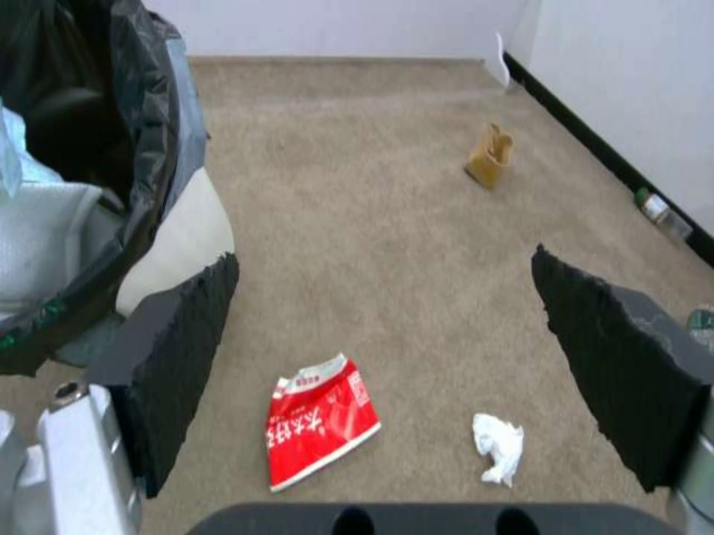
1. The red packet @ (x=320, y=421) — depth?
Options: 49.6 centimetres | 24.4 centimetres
49.6 centimetres
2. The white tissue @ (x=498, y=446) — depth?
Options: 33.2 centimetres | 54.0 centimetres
54.0 centimetres
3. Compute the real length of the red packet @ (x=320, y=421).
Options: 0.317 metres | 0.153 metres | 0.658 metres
0.153 metres
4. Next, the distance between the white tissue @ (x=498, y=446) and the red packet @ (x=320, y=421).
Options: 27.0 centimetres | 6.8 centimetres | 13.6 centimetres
27.0 centimetres
